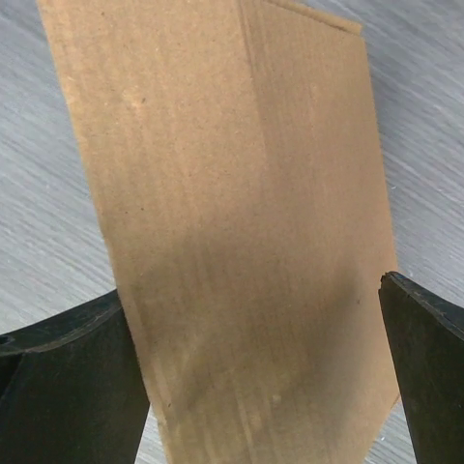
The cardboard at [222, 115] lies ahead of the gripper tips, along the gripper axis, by 11 millimeters.
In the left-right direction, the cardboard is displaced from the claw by 14 millimeters left.
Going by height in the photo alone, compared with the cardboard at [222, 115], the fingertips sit lower.
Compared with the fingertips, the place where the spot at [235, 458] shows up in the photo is lower.
